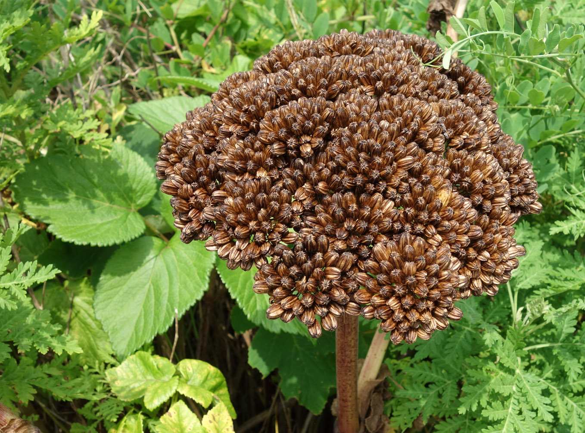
The yellowing leaf at 144,379 is roughly 4.1 cm across.
The actual distance between the yellowing leaf at 144,379 and the small green leaflet at 88,195 is close to 11.6 cm.
The depth of the small green leaflet at 88,195 is 40.5 cm.
